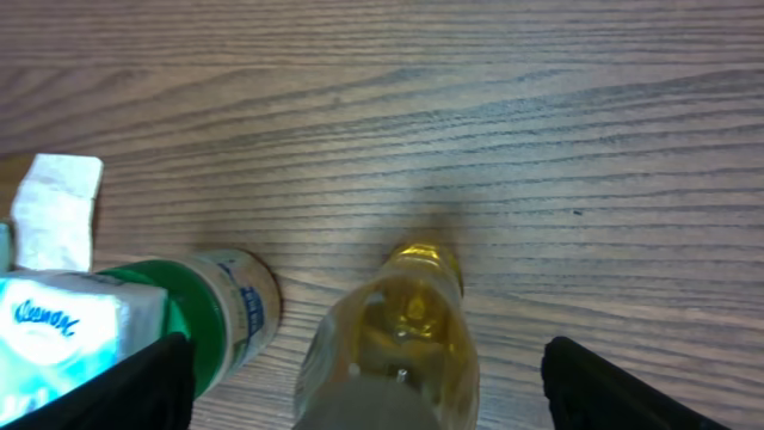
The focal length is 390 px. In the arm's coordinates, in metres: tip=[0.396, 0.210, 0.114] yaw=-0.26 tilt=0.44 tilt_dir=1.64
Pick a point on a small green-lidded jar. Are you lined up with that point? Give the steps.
Small green-lidded jar: at (223, 303)
Going straight down, the gripper lands at: (412, 274)
Offset right in the picture ≈ -0.080 m
Offset up in the picture ≈ -0.008 m
Picture right, in the arm's axes = (cos(yaw), sin(yaw)) = (cos(-0.26), sin(-0.26)) = (0.966, -0.257)
Picture up, in the arm's axes = (-sin(yaw), cos(yaw)) = (0.257, 0.966)
Move = offset right * picture right + offset up * picture up = -0.080 * (0.966, -0.257) + (-0.008) * (0.257, 0.966) = (-0.079, 0.013) m
Goal = tip + move = (0.396, 0.210) + (-0.079, 0.013) = (0.317, 0.223) m
Distance to move = sqrt((-0.079)^2 + 0.013^2) = 0.080 m
Lined up (within 0.02 m)? 0.080 >= 0.02, so no
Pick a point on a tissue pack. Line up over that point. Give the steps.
Tissue pack: at (80, 318)
Going straight down, the gripper lands at: (412, 274)
Offset right in the picture ≈ -0.099 m
Offset up in the picture ≈ -0.001 m
Picture right, in the arm's axes = (cos(yaw), sin(yaw)) = (cos(-0.26), sin(-0.26)) = (0.966, -0.257)
Picture up, in the arm's axes = (-sin(yaw), cos(yaw)) = (0.257, 0.966)
Move = offset right * picture right + offset up * picture up = -0.099 * (0.966, -0.257) + (-0.001) * (0.257, 0.966) = (-0.096, 0.024) m
Goal = tip + move = (0.396, 0.210) + (-0.096, 0.024) = (0.300, 0.234) m
Distance to move = sqrt((-0.096)^2 + 0.024^2) = 0.099 m
Already lined up (within 0.02 m)? 0.099 >= 0.02, so no
